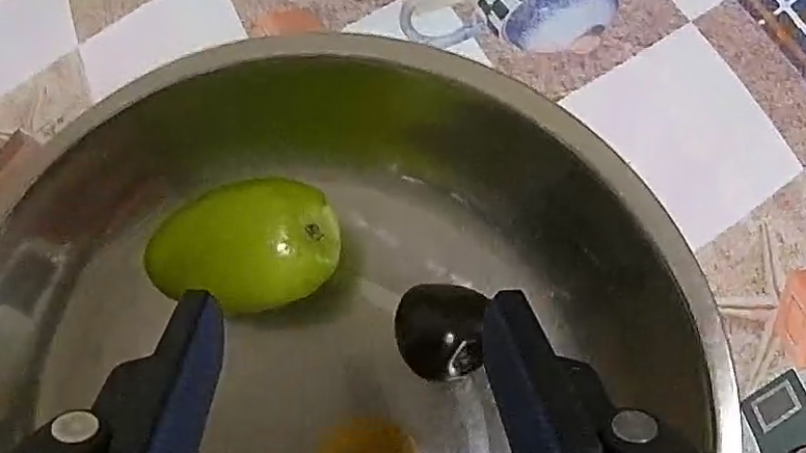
Operator: Is the large green fruit at (x=256, y=242) narrow enough to fit in a gripper that opens to 5 centimetres? (Y/N)
Robot: Y
Operator: If the camera stays put, does the large green fruit at (x=256, y=242) need to go right or left to end up horizontally centred?
Robot: right
